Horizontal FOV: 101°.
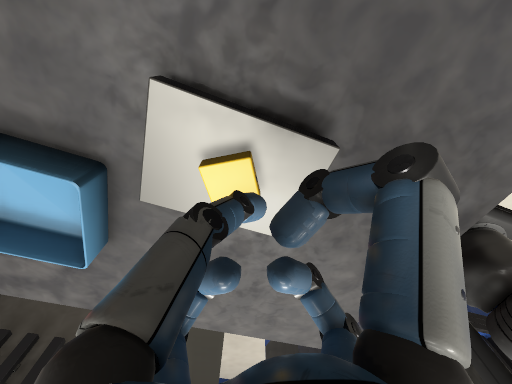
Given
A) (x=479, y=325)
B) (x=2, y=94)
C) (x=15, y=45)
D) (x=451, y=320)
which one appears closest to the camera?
(x=451, y=320)

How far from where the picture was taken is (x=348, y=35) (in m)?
0.185

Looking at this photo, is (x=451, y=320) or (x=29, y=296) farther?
(x=29, y=296)

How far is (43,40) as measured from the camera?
0.611 ft

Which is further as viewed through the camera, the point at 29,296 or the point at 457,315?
the point at 29,296

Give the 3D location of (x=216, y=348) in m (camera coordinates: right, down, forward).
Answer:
(-0.305, 1.210, 1.626)

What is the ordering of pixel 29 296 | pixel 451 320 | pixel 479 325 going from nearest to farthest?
pixel 451 320
pixel 29 296
pixel 479 325

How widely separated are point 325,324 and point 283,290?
0.033m

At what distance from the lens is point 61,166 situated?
8.51 inches

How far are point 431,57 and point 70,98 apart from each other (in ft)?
1.146

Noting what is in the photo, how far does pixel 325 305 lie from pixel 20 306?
1.914 m

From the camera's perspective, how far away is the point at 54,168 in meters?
0.211

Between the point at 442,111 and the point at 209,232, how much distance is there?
0.273 meters

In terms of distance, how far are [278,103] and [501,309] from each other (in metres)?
0.527

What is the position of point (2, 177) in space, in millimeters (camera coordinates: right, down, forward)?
(-308, -18, 255)

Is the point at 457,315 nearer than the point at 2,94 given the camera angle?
Yes

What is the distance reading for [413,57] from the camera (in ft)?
0.634

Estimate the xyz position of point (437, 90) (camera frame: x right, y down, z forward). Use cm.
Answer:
(17.9, -10.0, 20.8)

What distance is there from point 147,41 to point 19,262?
1.345 ft

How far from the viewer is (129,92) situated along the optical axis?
20.8 cm

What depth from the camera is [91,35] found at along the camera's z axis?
0.605 feet

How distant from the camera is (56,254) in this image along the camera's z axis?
0.905 feet

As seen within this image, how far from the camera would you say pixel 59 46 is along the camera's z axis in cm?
18.8
